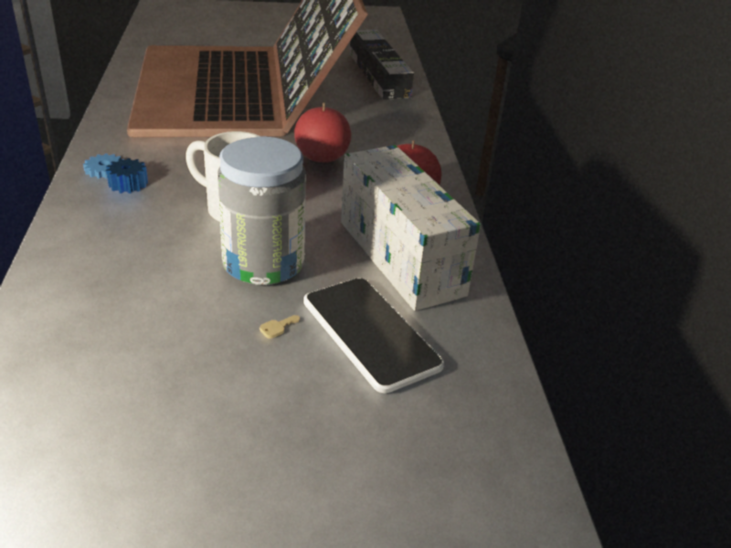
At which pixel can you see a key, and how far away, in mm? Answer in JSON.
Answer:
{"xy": [277, 327], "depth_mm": 727}

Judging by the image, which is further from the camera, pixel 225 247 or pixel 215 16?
pixel 215 16

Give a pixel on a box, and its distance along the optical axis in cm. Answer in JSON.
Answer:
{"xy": [381, 65], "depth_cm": 117.7}

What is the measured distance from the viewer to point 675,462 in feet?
3.138

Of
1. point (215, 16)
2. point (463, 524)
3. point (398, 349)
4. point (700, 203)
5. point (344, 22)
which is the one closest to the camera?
point (463, 524)

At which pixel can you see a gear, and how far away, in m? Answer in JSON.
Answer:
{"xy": [126, 175], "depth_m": 0.898}

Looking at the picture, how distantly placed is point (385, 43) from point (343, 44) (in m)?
0.289

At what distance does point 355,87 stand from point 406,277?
537mm

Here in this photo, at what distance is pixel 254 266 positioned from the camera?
762mm

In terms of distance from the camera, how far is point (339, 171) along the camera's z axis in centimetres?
98.6

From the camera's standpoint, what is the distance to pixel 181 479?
584mm

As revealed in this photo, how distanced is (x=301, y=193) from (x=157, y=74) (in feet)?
1.796

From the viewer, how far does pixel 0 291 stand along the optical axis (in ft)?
2.458

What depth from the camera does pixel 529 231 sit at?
152.9 centimetres

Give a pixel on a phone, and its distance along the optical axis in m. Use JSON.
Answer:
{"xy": [374, 334], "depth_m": 0.720}

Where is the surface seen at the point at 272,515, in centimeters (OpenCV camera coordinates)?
(-6.9, 17.9, 56.3)

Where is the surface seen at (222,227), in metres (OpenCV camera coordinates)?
(-0.143, -0.046, 0.762)

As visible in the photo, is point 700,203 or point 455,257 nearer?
point 455,257

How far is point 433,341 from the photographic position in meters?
0.731

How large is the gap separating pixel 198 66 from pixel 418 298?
650mm

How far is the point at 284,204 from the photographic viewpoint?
0.728m
